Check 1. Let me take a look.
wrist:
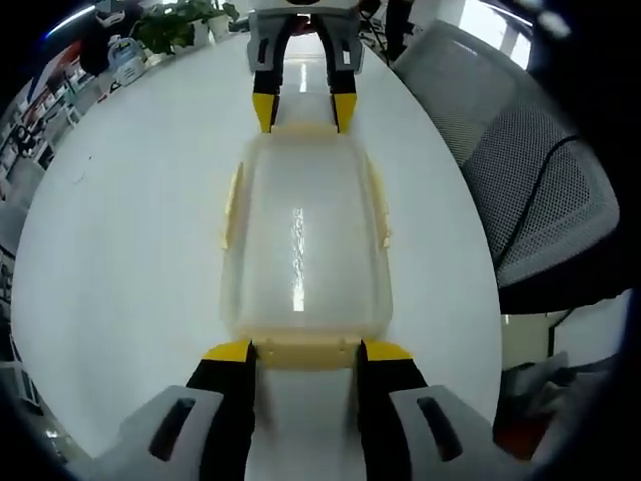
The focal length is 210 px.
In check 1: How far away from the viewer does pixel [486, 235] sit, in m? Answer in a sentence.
I'd say 0.17 m.
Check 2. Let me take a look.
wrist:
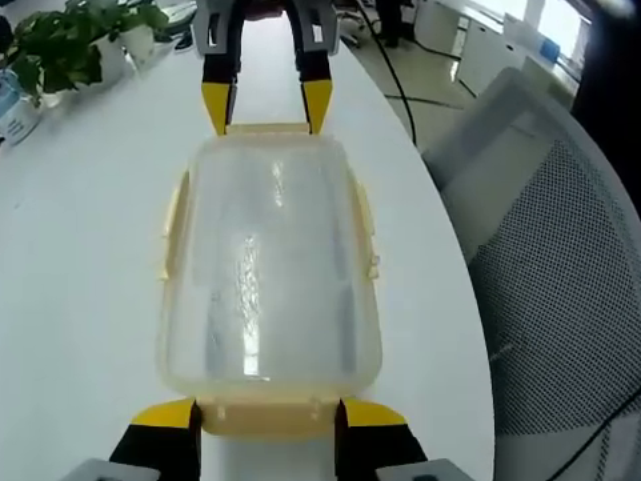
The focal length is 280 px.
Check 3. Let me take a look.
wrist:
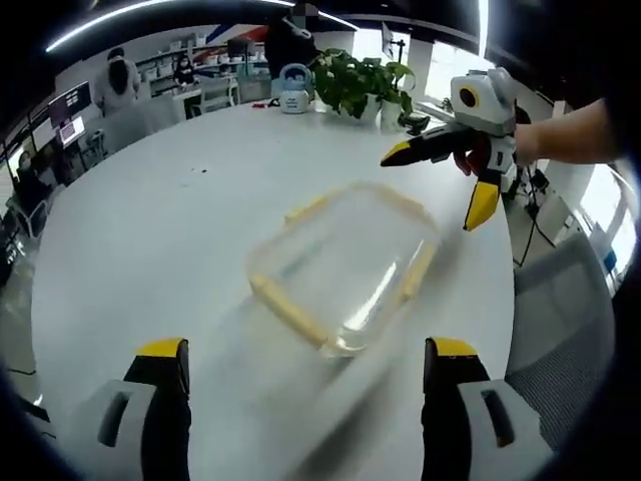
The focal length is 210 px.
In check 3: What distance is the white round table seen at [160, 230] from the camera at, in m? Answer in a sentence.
The camera is 0.25 m from the white round table seen at [160, 230].
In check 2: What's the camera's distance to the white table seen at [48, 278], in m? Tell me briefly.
Close to 0.20 m.
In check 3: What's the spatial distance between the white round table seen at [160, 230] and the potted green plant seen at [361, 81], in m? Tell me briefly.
About 0.66 m.
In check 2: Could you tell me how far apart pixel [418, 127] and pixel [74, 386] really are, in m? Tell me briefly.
Straight line: 1.91 m.
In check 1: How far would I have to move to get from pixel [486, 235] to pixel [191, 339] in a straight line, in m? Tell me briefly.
Roughly 0.28 m in a straight line.
